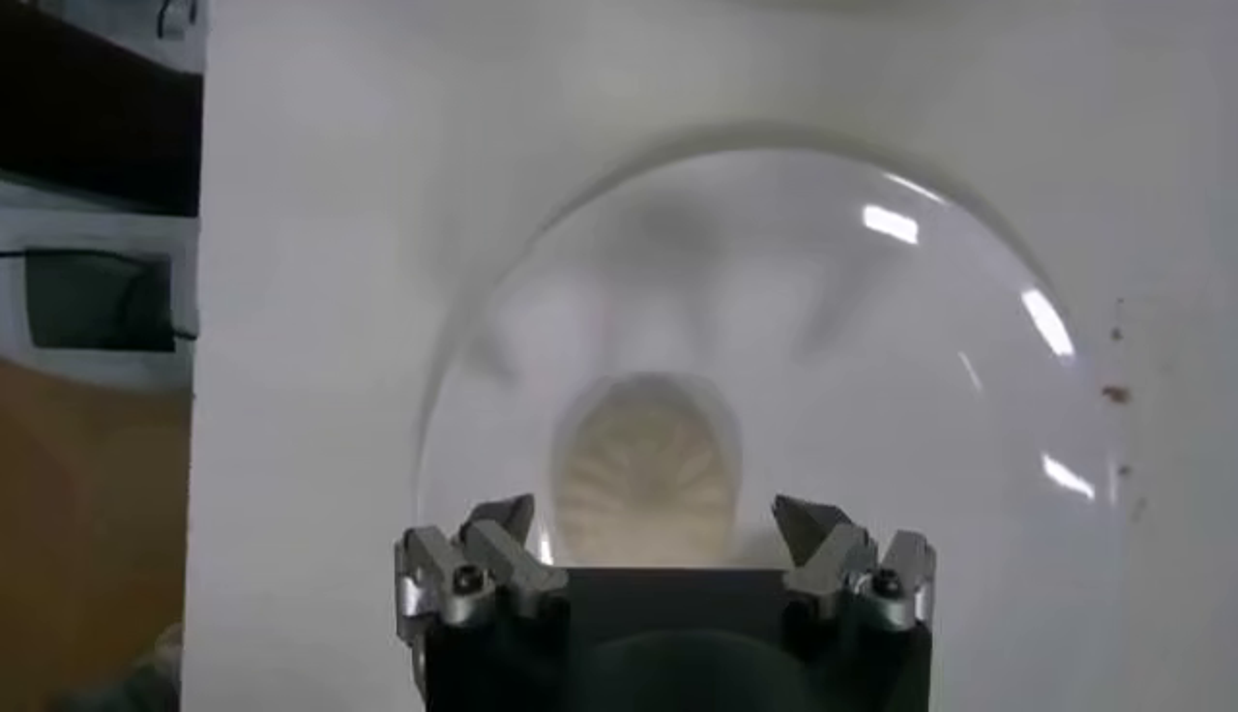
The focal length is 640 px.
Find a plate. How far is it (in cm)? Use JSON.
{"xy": [852, 368], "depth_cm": 30.0}
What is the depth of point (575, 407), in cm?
28.7
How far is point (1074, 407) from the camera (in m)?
0.303
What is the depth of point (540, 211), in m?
0.296
